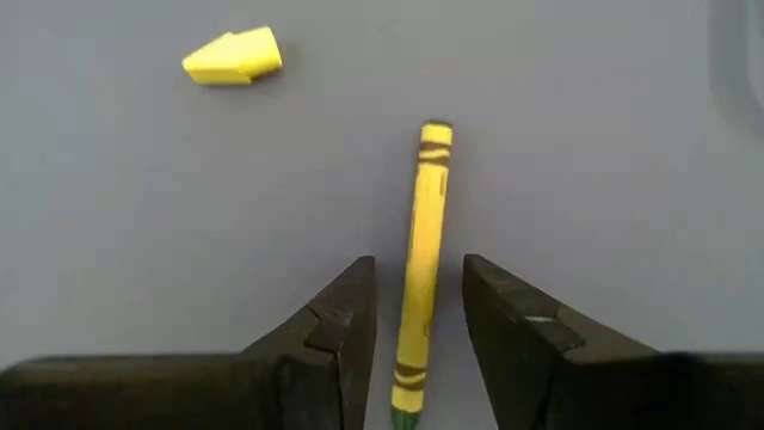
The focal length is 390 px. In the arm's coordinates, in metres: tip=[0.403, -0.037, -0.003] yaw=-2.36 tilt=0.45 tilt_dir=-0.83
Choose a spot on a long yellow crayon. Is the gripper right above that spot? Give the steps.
Long yellow crayon: pixel (429, 203)
Going straight down, the gripper lands at: (418, 279)
Gap right in the image ≈ 0.003 m
Gap up in the image ≈ 0.021 m
Image right, in the arm's axes = (cos(yaw), sin(yaw)) = (cos(-2.36), sin(-2.36)) = (-0.710, -0.704)
Image up, in the arm's axes = (-sin(yaw), cos(yaw)) = (0.704, -0.710)
Move = gap right · image right + gap up · image up = 0.003 · (-0.710, -0.704) + 0.021 · (0.704, -0.710) = (0.013, -0.017) m
Goal = tip + move = (0.403, -0.037) + (0.013, -0.017) = (0.416, -0.054) m
Distance to move = √(0.013² + (-0.017)²) = 0.021 m
Lined up (within 0.02 m)? 0.021 ≥ 0.02, so no
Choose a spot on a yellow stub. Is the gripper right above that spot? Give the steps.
Yellow stub: pixel (233, 56)
Going straight down, the gripper lands at: (418, 279)
Gap right in the image ≈ -0.050 m
Gap up in the image ≈ 0.060 m
Image right, in the arm's axes = (cos(yaw), sin(yaw)) = (cos(-2.36), sin(-2.36)) = (-0.710, -0.704)
Image up, in the arm's axes = (-sin(yaw), cos(yaw)) = (0.704, -0.710)
Move = gap right · image right + gap up · image up = -0.050 · (-0.710, -0.704) + 0.060 · (0.704, -0.710) = (0.078, -0.007) m
Goal = tip + move = (0.403, -0.037) + (0.078, -0.007) = (0.481, -0.044) m
Distance to move = √(0.078² + (-0.007)²) = 0.078 m
Lined up (within 0.02 m)? 0.078 ≥ 0.02, so no
